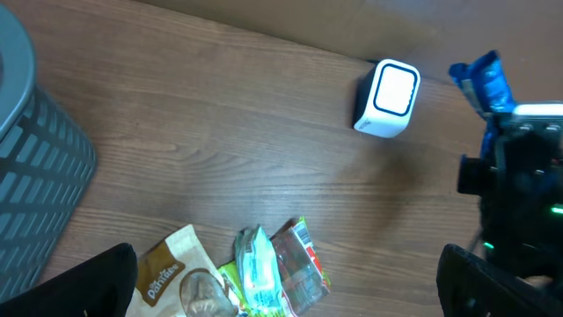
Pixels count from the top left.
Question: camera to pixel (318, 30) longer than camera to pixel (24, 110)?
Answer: yes

